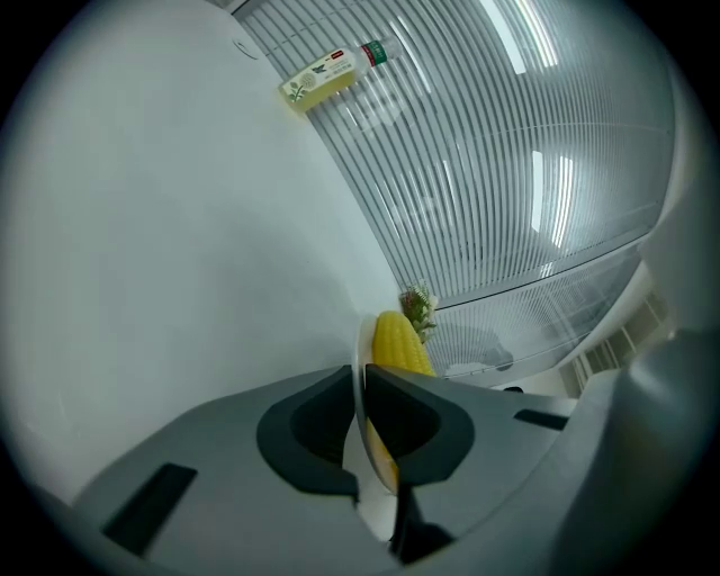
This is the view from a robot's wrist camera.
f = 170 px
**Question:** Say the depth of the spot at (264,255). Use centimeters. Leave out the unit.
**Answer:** 11.0

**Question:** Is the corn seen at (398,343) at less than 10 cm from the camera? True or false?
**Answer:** False.

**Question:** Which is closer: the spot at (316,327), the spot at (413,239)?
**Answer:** spot at (316,327)

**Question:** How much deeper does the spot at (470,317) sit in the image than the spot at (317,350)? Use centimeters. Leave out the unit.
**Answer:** 53.2

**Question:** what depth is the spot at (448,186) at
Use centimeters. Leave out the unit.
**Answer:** 34.2

